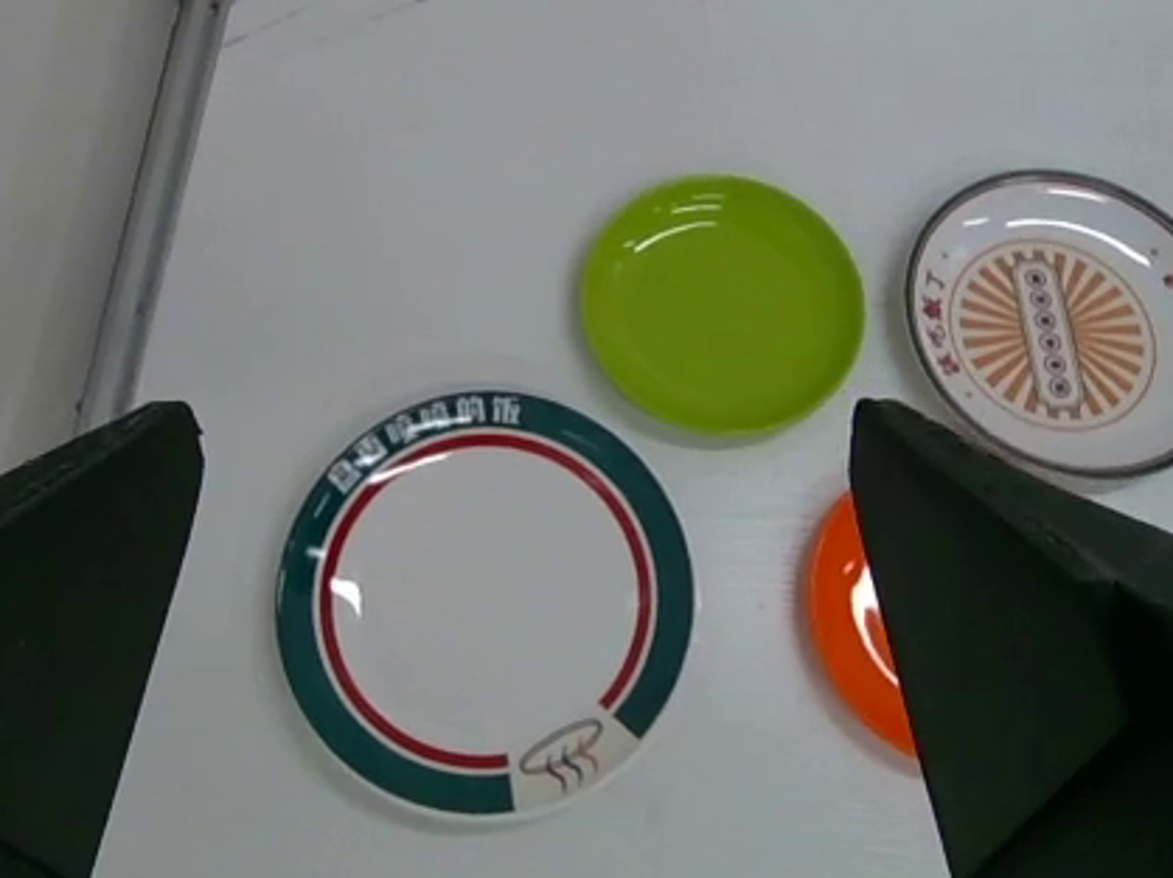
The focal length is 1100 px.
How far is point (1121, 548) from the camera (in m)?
0.090
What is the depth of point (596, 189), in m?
0.627
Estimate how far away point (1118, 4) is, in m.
0.687
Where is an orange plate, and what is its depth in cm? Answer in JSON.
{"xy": [840, 596], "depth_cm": 52.4}
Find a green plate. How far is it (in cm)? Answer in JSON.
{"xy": [722, 295], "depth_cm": 59.6}
